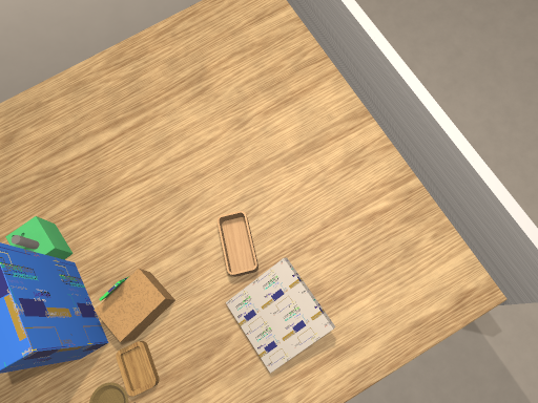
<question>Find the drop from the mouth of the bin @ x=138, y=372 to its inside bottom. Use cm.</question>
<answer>1</answer>
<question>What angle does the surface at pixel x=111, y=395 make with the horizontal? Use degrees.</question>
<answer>2</answer>
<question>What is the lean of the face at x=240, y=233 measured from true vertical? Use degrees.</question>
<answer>90</answer>
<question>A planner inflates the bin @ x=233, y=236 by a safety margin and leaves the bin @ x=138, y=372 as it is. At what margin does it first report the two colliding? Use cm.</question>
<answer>20</answer>
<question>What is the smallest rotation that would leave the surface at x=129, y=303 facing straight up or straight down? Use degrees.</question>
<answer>0</answer>
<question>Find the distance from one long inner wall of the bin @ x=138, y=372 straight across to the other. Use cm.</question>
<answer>4</answer>
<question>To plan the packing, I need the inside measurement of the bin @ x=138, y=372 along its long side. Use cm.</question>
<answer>7</answer>
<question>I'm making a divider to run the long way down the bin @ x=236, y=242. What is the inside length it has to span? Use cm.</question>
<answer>11</answer>
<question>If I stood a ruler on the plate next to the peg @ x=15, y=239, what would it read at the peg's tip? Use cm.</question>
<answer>6</answer>
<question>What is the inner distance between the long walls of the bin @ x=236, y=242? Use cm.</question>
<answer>5</answer>
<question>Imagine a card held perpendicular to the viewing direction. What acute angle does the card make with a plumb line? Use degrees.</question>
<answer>74</answer>
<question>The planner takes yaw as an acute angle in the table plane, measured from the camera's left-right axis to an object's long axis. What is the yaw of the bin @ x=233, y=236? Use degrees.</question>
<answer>77</answer>
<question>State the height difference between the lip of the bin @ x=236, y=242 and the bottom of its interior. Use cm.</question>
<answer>3</answer>
